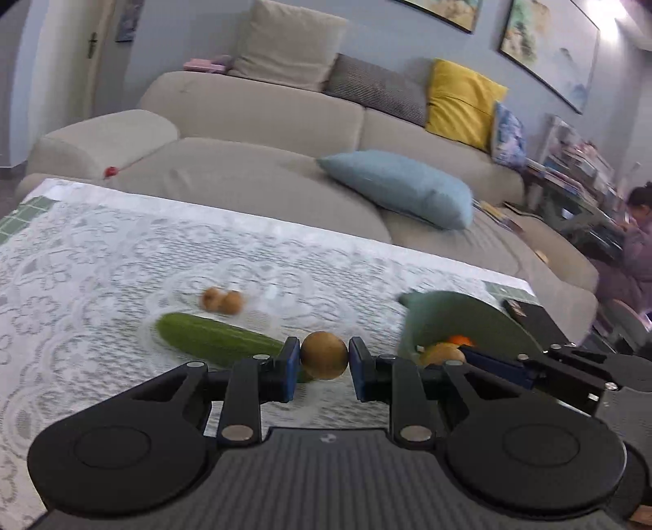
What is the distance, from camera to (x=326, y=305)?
39.6 cm

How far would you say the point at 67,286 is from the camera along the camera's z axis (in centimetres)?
27.0

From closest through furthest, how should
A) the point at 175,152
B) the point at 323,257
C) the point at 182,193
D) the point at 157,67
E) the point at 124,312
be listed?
the point at 124,312 < the point at 323,257 < the point at 182,193 < the point at 175,152 < the point at 157,67

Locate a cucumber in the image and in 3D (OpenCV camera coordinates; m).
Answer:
[216,341], at (-0.098, 0.061, 0.252)

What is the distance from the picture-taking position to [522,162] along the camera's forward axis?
132.3 centimetres

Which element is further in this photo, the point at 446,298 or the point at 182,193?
the point at 182,193

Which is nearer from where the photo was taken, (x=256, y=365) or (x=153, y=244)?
(x=256, y=365)

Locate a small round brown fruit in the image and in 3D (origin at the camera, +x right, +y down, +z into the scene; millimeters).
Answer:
(324,355), at (-1, 40, 142)

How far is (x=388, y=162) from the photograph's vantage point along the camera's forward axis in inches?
32.48

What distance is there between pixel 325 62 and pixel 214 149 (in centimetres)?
69.0

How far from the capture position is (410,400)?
0.244 feet

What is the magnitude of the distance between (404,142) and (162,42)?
51.13 inches

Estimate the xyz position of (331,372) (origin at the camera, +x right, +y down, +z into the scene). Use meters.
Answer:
(0.002, 0.049, 0.144)

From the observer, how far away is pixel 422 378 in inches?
3.61

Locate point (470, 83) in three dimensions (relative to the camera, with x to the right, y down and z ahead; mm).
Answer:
(699, -919, 1154)

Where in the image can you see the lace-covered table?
(82, 285)

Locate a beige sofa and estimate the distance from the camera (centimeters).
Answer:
[253, 122], 110.7 centimeters

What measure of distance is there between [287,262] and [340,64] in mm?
1153

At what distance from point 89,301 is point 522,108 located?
2.007 meters

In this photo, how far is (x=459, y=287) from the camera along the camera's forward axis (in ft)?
1.803

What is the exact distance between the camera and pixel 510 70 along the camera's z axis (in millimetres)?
1187

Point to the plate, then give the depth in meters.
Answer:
(461, 322), 0.350 meters
